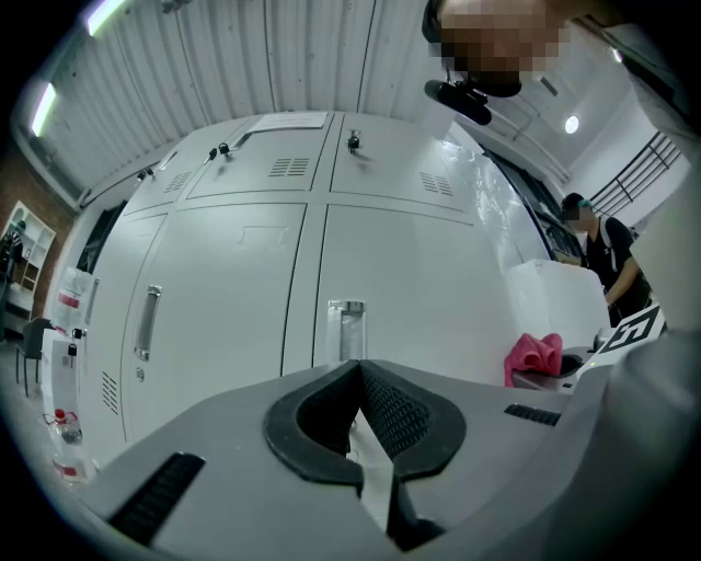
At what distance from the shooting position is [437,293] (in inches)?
7.84

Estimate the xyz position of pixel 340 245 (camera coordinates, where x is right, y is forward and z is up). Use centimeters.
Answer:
(-1.7, 20.9, 4.3)

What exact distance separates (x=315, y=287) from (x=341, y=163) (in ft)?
0.823

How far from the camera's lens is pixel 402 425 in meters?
0.061

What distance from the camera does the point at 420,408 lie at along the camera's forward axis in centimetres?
5.6

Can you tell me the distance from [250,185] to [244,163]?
0.296ft

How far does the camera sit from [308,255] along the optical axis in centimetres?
20.0

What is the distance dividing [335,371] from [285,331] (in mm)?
96

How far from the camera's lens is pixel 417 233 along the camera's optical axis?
233mm

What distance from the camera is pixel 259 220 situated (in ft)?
0.698

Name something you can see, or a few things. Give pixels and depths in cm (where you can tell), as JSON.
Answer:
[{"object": "door handle", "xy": [347, 328], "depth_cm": 17.2}, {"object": "cloth", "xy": [536, 357]}]

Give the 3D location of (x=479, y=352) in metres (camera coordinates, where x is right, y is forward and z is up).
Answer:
(0.162, 0.174, -0.095)

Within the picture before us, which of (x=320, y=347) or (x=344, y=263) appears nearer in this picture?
(x=320, y=347)

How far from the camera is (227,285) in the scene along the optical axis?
0.173m

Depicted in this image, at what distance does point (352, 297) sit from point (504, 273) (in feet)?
0.877

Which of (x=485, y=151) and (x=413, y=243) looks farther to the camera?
(x=485, y=151)

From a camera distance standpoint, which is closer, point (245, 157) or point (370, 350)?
point (370, 350)

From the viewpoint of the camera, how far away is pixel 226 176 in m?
0.246
